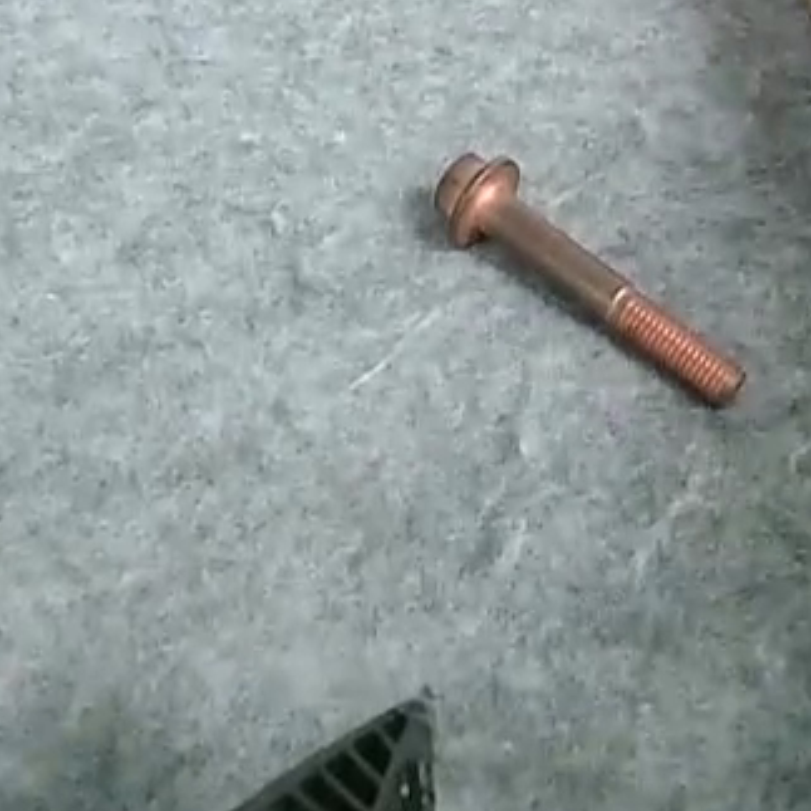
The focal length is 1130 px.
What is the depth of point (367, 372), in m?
0.229
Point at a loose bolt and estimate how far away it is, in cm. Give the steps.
Pixel: (586, 274)
Opposite edges: (446, 168), (704, 400)
Span in the image = sqrt((704 - 446)^2 + (400 - 168)^2) = 347 px
Real span: about 7.4 cm
Depth = focal length * real span / span in the image = 1130 * 7.4 / 347 = 24.1 cm
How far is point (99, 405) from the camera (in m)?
0.224
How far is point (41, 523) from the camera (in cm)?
21.0
